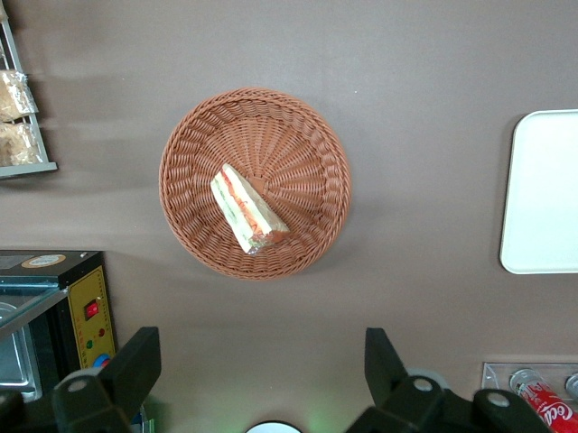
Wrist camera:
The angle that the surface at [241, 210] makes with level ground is 41°.
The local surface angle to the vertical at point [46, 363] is 80°.
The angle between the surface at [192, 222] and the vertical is 38°.
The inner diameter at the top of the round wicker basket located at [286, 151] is 27.6 cm.
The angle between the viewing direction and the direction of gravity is 14°.
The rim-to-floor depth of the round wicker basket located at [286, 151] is 4.3 cm.
